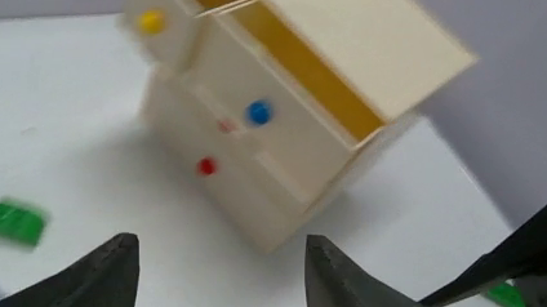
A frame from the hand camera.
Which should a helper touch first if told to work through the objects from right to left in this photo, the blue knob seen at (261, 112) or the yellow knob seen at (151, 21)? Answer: the blue knob
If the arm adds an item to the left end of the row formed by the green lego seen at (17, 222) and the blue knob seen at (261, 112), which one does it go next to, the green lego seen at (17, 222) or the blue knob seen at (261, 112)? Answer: the green lego
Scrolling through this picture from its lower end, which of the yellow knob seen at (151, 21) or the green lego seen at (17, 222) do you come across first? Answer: the green lego
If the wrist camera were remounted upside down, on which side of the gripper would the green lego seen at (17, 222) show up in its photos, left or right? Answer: right
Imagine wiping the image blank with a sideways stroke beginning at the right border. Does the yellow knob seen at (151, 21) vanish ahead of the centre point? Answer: no
